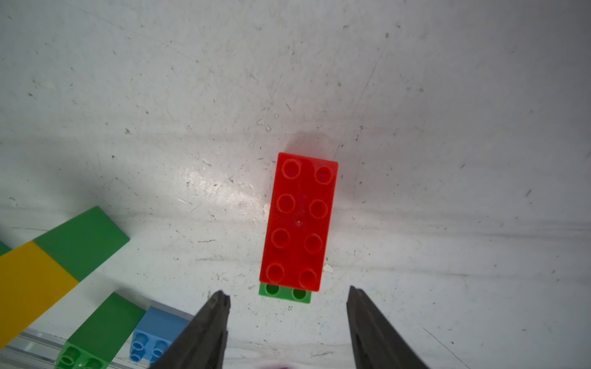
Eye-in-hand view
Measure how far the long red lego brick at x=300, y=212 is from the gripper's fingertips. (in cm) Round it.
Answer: 4cm.
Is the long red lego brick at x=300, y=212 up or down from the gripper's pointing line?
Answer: Up.
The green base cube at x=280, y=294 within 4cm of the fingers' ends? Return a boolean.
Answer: True
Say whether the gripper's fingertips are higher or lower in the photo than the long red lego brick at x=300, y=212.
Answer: Lower.
